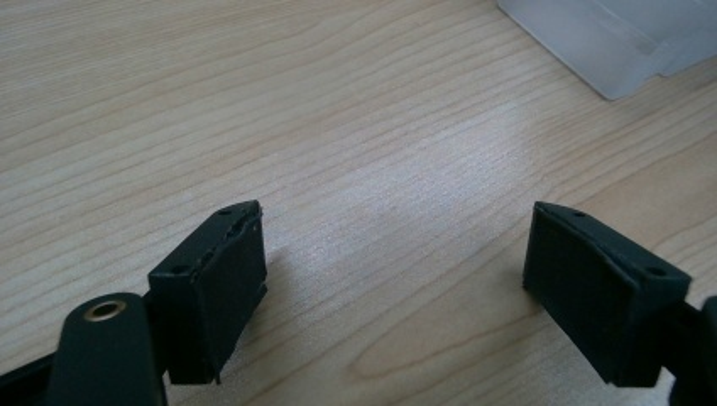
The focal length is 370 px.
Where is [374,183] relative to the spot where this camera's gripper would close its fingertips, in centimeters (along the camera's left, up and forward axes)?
(0.4, 1.4, 0.5)

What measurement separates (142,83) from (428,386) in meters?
0.145

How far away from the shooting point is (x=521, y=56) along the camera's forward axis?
148mm

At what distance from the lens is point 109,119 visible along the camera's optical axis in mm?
132

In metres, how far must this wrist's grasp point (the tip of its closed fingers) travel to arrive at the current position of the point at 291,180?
0.035

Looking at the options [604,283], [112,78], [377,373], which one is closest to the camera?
[604,283]

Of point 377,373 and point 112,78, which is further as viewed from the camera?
point 112,78

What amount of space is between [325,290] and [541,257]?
0.182 ft

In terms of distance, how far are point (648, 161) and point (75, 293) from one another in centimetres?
18.3

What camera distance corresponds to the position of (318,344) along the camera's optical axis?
95 millimetres

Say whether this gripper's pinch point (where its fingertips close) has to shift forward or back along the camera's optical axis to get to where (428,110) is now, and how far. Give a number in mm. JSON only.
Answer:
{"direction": "forward", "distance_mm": 20}

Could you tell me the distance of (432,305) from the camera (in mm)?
100

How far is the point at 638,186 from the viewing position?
118 millimetres

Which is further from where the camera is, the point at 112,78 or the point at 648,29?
the point at 112,78

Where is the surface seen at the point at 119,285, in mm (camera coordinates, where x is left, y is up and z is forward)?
(67, -23, 103)

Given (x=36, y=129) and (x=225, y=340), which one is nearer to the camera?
(x=225, y=340)

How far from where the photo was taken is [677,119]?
132mm

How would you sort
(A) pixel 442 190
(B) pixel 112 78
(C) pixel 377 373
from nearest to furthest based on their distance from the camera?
1. (C) pixel 377 373
2. (A) pixel 442 190
3. (B) pixel 112 78

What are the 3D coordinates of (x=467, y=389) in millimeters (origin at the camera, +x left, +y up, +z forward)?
(-27, -46, 90)

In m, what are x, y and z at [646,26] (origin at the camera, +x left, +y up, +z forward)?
(-0.094, 0.058, 0.118)

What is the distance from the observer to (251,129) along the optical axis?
13.0 cm

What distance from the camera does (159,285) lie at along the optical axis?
61mm

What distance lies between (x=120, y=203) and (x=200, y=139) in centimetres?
3.2

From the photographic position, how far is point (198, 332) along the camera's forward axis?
6.4 centimetres

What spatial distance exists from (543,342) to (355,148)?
80 millimetres

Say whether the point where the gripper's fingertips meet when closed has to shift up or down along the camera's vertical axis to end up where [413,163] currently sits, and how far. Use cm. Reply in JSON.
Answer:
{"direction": "up", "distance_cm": 2.1}

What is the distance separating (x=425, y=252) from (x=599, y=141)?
0.252 feet
